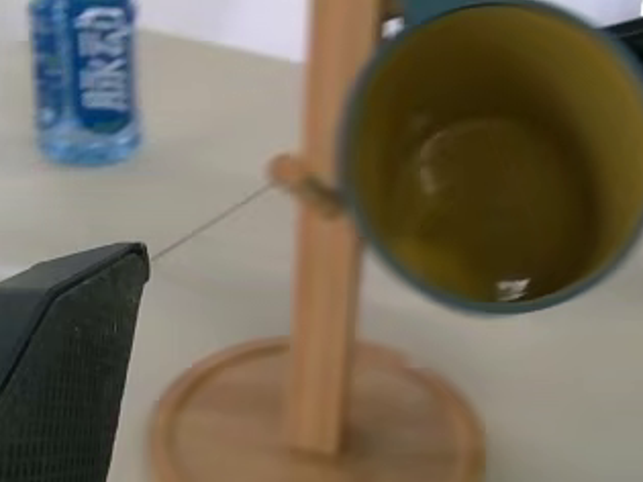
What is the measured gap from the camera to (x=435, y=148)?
236 mm

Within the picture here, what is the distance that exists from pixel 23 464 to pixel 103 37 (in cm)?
47.7

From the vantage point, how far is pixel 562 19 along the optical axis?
0.620ft

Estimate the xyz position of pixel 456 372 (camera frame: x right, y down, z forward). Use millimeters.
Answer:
(60, 58, 359)

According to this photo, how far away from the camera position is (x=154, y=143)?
0.582 meters

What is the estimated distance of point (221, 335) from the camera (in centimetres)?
37.0

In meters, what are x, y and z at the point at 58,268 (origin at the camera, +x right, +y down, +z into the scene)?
(-0.027, 0.003, 0.086)

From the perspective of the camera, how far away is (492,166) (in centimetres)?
23.3

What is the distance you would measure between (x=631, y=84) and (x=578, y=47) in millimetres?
16

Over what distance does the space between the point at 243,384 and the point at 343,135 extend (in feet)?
0.543

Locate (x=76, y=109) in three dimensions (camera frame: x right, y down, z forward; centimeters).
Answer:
(-15.6, -8.4, 51.8)

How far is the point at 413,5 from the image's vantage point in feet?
0.713

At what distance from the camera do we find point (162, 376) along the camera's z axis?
342mm

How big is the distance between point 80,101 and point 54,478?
47.4 centimetres

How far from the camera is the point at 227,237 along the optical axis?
1.502ft

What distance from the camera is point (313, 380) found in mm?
278
